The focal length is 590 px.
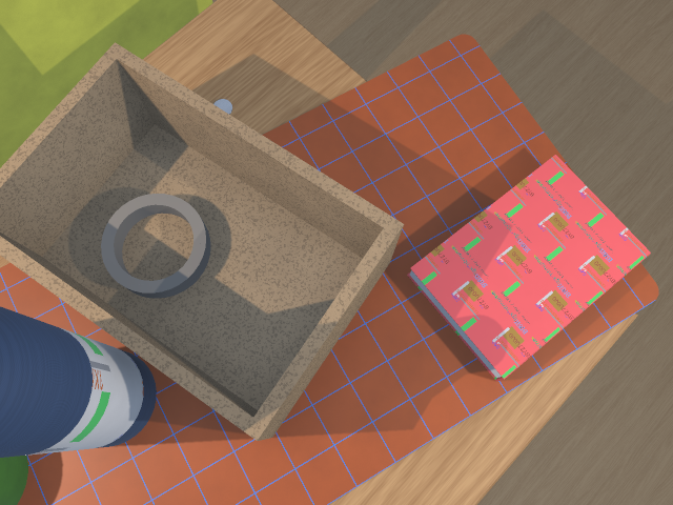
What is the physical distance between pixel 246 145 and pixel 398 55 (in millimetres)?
1235

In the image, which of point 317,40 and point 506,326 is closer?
point 506,326

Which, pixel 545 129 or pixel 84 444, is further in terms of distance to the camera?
pixel 545 129

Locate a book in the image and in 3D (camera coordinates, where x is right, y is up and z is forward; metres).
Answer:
[527,266], at (0.182, -0.014, 0.564)

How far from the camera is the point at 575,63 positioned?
1.627 m

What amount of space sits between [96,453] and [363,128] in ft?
1.348

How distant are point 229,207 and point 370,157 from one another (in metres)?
0.156

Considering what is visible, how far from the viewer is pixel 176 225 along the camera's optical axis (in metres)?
0.597

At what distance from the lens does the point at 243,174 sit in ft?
1.925

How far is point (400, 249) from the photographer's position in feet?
1.952

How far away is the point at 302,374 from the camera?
17.40 inches

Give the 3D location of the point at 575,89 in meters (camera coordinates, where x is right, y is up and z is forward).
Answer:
(0.647, 0.440, 1.604)

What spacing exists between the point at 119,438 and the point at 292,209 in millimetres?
260

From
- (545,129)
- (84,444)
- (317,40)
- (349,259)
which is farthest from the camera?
(545,129)

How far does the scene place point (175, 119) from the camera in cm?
56.7

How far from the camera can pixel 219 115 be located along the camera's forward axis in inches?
19.74

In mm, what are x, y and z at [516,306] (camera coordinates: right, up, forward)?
(168, -51, 553)

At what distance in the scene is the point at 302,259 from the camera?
0.588 metres
